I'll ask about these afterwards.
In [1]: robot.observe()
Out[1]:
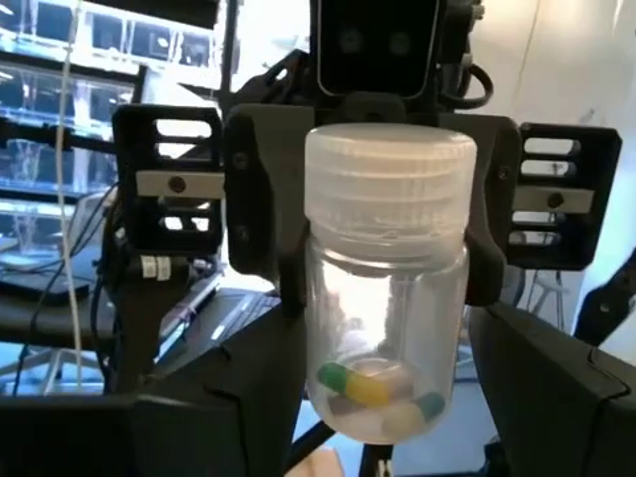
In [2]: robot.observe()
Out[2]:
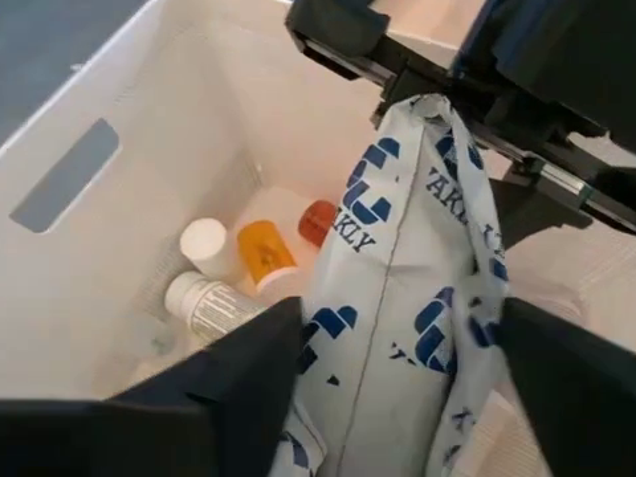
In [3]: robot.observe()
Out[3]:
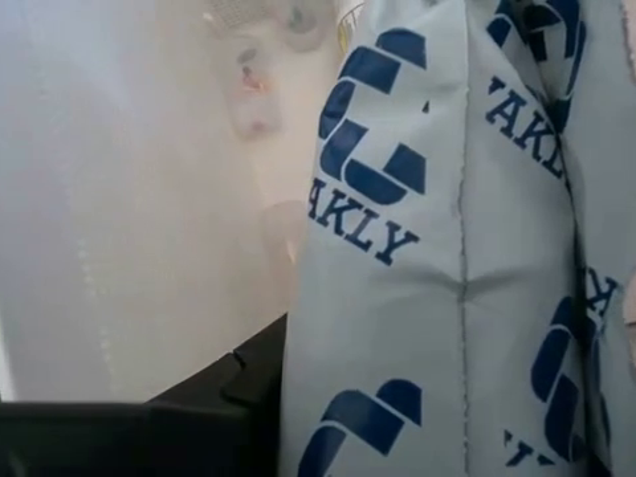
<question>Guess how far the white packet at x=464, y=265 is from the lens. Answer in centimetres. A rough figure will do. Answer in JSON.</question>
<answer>{"result_cm": 6}</answer>
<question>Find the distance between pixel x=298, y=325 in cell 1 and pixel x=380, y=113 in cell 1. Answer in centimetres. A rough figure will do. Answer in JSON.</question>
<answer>{"result_cm": 9}</answer>
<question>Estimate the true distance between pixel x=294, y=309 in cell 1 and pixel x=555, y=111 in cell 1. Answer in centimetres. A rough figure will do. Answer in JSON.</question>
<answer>{"result_cm": 349}</answer>
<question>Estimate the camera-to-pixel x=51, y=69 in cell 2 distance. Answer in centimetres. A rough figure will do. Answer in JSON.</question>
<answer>{"result_cm": 188}</answer>
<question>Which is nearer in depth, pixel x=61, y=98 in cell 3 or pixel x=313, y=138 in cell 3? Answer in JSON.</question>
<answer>{"result": "pixel x=61, y=98 in cell 3"}</answer>
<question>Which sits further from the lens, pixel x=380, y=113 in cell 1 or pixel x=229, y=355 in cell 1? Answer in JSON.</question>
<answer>{"result": "pixel x=380, y=113 in cell 1"}</answer>
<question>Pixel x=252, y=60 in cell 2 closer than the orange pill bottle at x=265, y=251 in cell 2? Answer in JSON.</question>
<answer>{"result": true}</answer>
